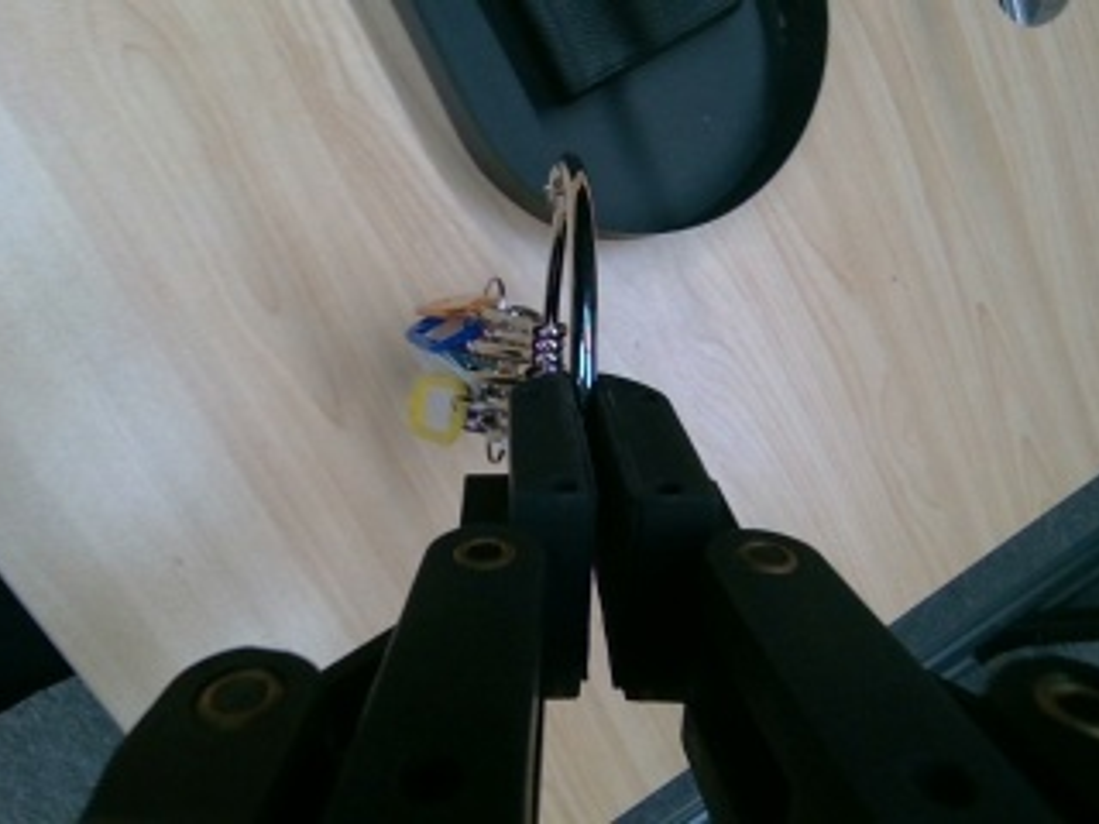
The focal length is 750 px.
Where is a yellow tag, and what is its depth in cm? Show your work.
Location: (437, 393)
Endpoints: (431, 442), (442, 374)
Size in pixels = √((442 - 431)² + (442 - 374)²) = 69 px
True size ≈ 2.8 cm
Depth = focal length · true size / size in pixels = 750 · 2.8 / 69 = 30.4 cm
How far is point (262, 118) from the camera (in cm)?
27.5
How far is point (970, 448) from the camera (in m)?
0.377
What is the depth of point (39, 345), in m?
0.266
